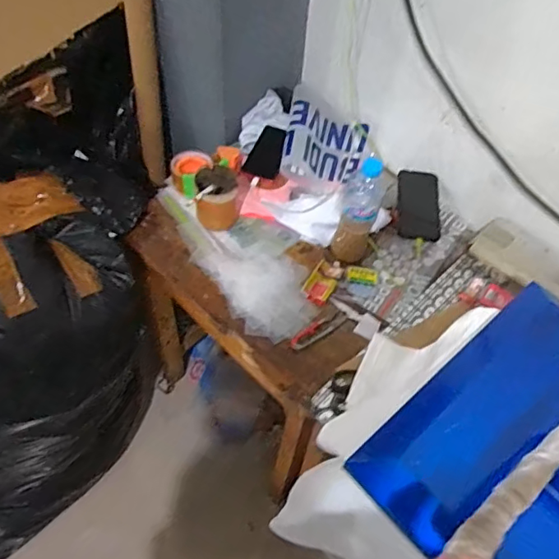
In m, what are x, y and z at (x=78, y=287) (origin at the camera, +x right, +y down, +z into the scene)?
(-0.368, 0.014, 0.968)

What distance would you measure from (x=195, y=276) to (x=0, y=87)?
63.3cm

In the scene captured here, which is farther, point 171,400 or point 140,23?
point 171,400

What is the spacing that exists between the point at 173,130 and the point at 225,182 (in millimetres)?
467

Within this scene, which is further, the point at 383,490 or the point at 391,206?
the point at 391,206

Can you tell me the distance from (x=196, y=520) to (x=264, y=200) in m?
0.934

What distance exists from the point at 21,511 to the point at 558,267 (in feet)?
4.306

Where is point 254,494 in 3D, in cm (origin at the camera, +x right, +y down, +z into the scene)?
(-7.0, 59.9, 147.3)

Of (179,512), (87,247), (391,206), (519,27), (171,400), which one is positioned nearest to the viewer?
(519,27)

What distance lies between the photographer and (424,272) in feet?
3.329

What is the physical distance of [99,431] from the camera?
1.279 metres

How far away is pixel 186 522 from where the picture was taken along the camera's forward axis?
1.460 m

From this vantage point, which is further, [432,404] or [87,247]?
[87,247]

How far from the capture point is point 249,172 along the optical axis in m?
1.089

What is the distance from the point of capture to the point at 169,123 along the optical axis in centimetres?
138.0

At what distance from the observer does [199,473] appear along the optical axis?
1.538 metres

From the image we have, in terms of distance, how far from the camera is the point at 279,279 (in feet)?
3.219

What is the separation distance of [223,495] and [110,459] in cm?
33.1

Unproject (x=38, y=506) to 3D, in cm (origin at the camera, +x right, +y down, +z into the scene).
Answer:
(-59.8, 56.3, 130.9)

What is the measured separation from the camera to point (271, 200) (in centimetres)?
106.7

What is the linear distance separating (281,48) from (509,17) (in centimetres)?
47.9

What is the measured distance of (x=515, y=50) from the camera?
2.761 ft

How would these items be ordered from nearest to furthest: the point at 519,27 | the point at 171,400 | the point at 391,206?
the point at 519,27, the point at 391,206, the point at 171,400
